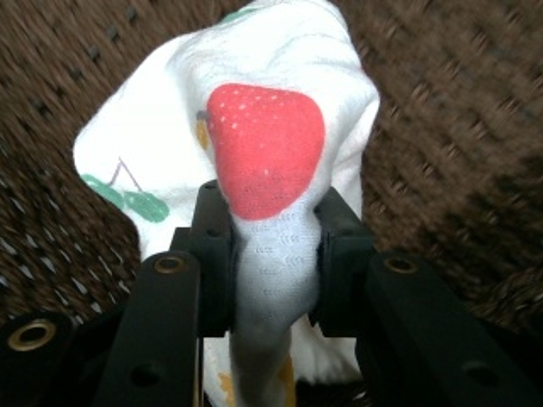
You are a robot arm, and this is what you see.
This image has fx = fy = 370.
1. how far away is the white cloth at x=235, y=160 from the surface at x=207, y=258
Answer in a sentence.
A string stretched from the surface at x=207, y=258 to the white cloth at x=235, y=160 would measure 0.9 inches.
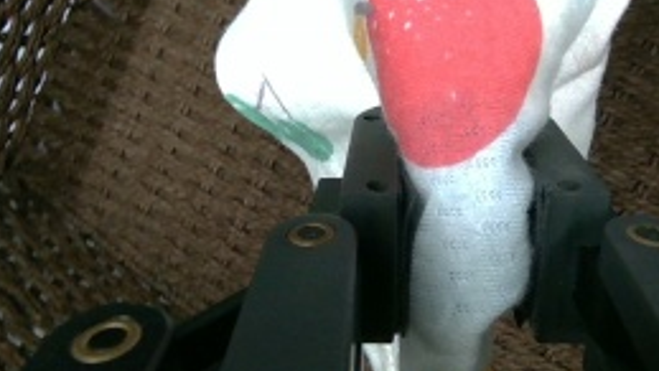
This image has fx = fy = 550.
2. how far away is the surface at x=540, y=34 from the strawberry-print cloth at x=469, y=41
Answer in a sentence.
A string stretched from the strawberry-print cloth at x=469, y=41 to the surface at x=540, y=34 would measure 0.4 inches.
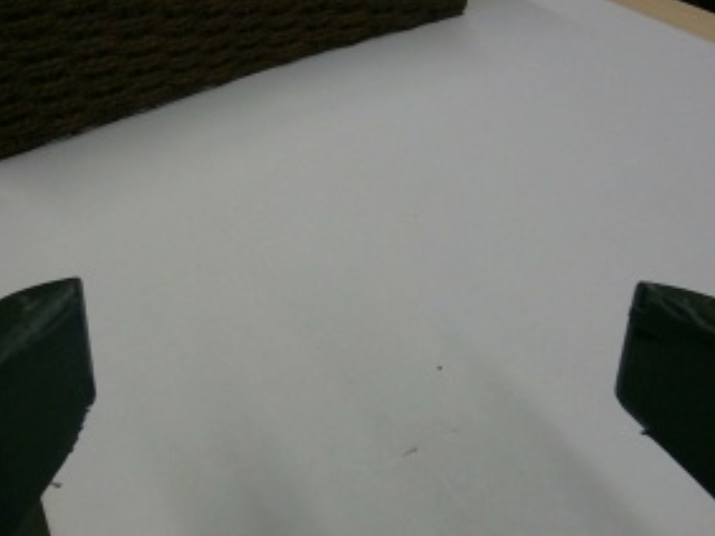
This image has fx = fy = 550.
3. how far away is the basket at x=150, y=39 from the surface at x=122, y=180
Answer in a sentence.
A string stretched from the surface at x=122, y=180 to the basket at x=150, y=39 would measure 3.5 inches.
